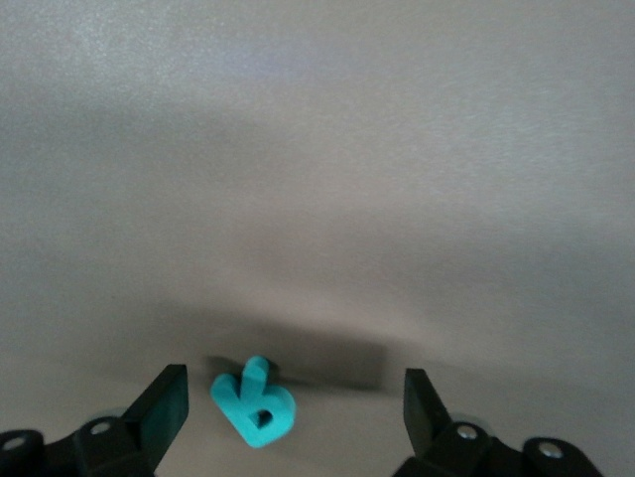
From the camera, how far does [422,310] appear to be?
152mm

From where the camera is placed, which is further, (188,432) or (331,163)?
(188,432)

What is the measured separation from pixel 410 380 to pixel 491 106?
0.102 m

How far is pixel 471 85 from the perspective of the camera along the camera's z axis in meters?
0.133

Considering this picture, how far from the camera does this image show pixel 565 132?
136mm

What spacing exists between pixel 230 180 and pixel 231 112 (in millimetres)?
23

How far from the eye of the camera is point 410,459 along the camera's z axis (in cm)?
8.7

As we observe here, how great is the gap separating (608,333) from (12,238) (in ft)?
0.778

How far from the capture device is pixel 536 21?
128mm

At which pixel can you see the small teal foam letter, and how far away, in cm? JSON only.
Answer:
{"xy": [253, 402], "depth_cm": 15.2}

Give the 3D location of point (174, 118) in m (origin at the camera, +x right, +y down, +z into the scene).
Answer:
(-0.052, -0.044, 0.135)

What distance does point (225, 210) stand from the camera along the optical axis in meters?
0.142

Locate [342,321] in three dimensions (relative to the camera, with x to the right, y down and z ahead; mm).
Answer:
(9, 31, 153)

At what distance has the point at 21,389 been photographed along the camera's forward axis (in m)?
0.159

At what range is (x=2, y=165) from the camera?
138mm

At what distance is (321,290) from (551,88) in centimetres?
10.9

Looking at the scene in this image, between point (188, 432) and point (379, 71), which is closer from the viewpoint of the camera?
point (379, 71)
